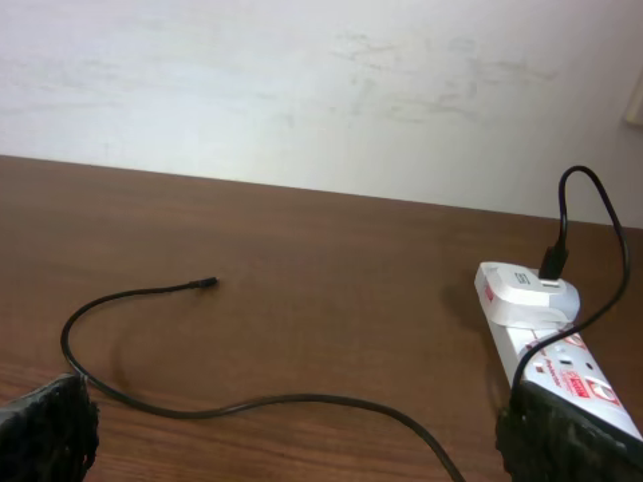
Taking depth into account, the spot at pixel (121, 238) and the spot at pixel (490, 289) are 37 cm apart.
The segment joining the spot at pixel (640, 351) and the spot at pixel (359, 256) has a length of 26 cm.
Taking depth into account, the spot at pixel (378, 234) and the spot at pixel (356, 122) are 16 cm apart.
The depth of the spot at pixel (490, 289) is 36 cm.
